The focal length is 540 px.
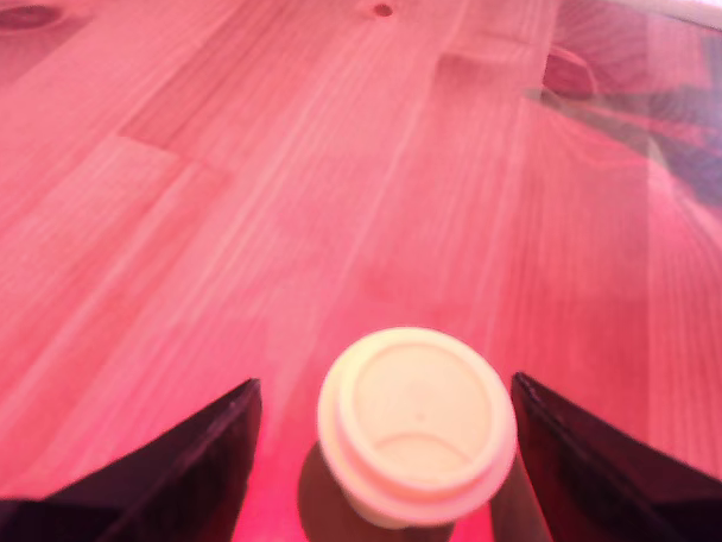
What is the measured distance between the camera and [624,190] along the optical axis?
20.2 centimetres

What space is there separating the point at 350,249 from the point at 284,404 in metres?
0.054

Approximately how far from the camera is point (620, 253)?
0.597 feet

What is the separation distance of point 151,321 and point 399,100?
131mm

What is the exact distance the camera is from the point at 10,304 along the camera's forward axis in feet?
0.470

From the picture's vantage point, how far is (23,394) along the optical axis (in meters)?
0.130

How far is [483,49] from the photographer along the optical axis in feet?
0.812

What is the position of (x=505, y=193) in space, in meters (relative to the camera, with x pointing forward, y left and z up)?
(0.193, -0.051, 0.028)

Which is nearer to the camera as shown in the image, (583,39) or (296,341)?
(296,341)

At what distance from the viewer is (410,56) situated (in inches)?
9.31

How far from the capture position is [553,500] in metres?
0.108

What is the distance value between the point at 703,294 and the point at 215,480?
0.160 metres

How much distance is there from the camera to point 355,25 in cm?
24.5

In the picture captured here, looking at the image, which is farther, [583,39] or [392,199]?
[583,39]

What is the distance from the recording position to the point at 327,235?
17.1cm

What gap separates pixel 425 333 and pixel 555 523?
0.045 m

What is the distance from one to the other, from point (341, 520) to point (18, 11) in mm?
234

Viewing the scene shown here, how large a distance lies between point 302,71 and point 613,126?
130mm

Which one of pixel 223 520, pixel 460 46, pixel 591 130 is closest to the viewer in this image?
pixel 223 520

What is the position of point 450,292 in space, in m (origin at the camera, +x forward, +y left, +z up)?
(0.164, -0.027, -0.007)

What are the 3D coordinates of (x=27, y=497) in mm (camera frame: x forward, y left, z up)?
(117, 72, -49)

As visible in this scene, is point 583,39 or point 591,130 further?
point 583,39

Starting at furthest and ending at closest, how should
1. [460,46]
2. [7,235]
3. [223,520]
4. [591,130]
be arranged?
[460,46] > [591,130] > [7,235] > [223,520]
